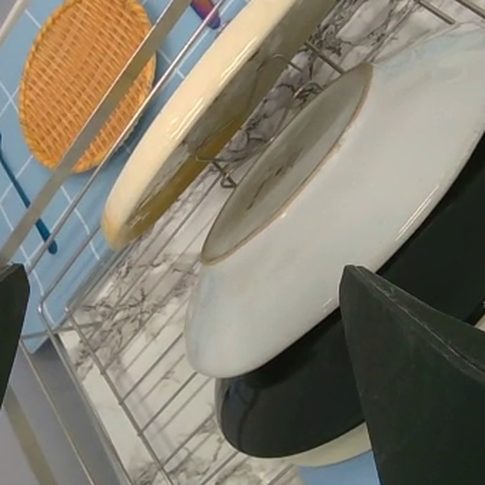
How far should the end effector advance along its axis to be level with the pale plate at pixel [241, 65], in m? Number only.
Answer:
0.10
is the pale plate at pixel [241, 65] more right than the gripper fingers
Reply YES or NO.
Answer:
YES
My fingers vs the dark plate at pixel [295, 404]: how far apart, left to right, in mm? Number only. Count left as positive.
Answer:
-39
